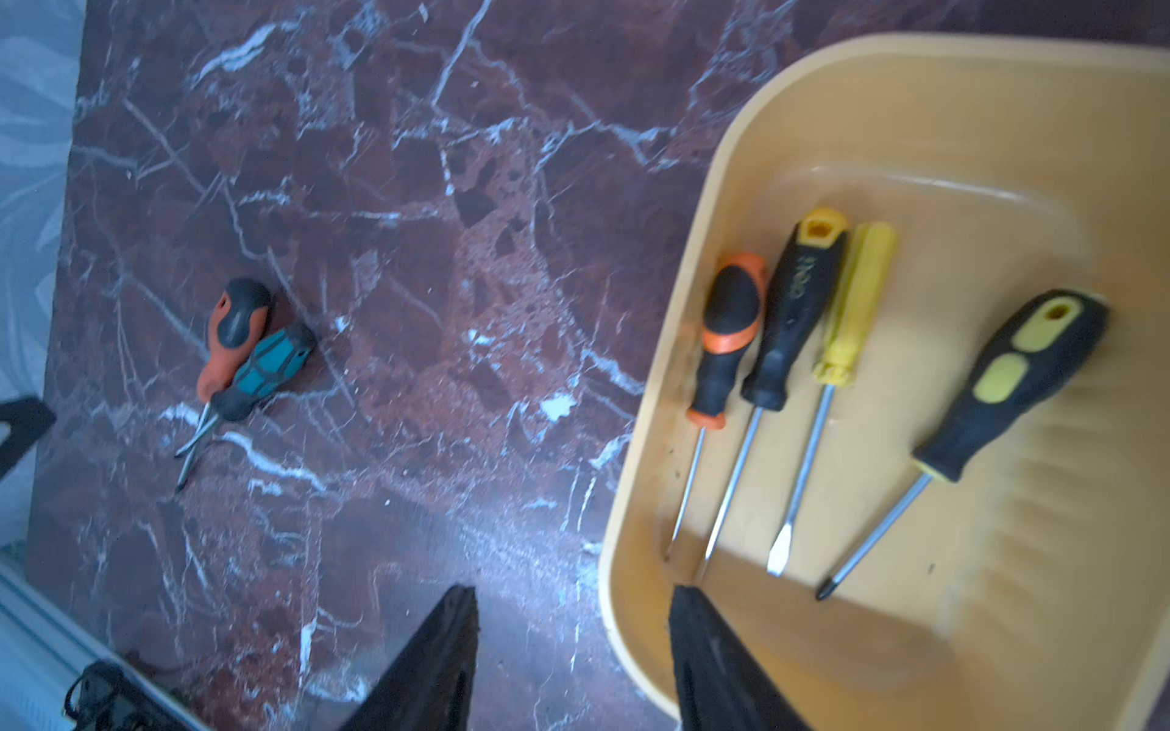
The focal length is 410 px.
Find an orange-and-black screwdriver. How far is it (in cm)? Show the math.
Location: (733, 313)
Edges: (676, 539), (748, 254)
Apparent size = sqrt((748 - 676)^2 + (539 - 254)^2) = 294 px
Real size ≈ 14.1 cm
Depth = focal length * real size / apparent size = 410 * 14.1 / 294 = 19.7 cm
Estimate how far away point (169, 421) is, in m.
0.358
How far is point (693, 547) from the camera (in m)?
0.220
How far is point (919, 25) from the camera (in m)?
0.190
